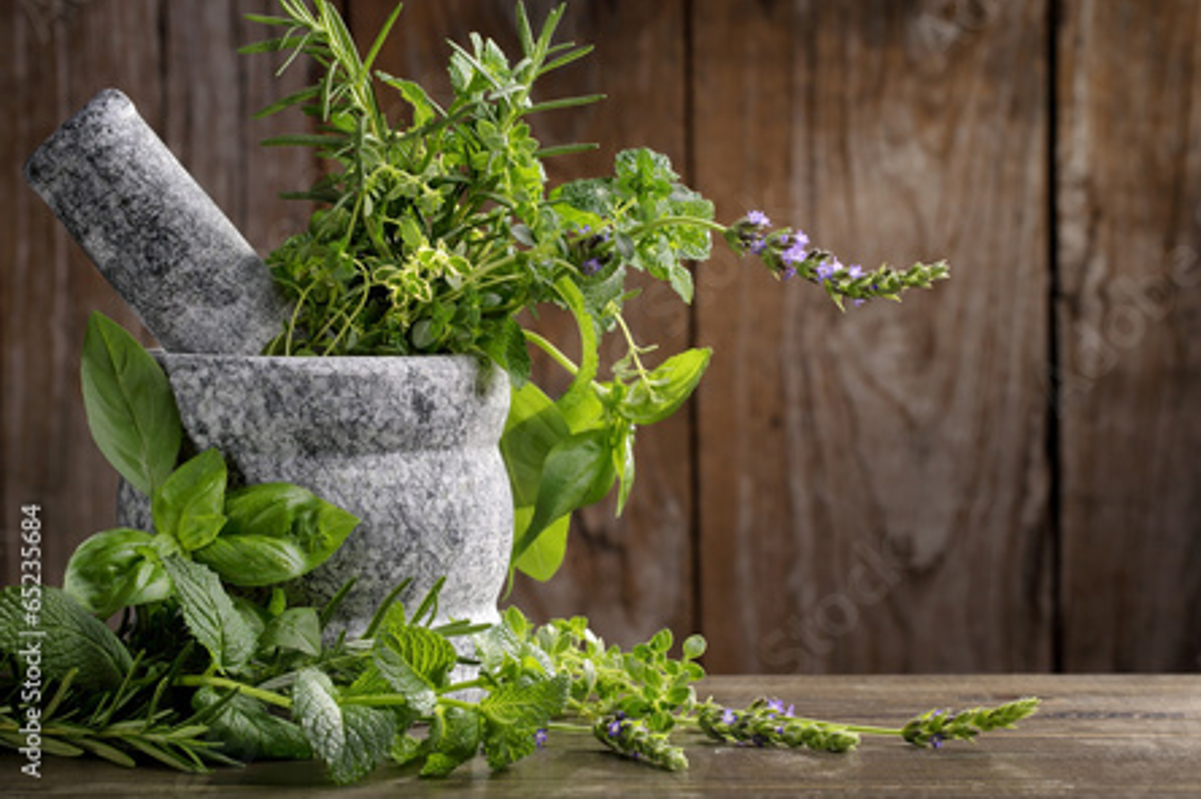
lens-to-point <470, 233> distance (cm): 75.6
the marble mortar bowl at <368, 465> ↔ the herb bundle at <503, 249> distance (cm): 9.2
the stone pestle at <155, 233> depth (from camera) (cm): 77.8
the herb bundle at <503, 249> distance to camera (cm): 74.2
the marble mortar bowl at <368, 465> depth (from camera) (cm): 72.3
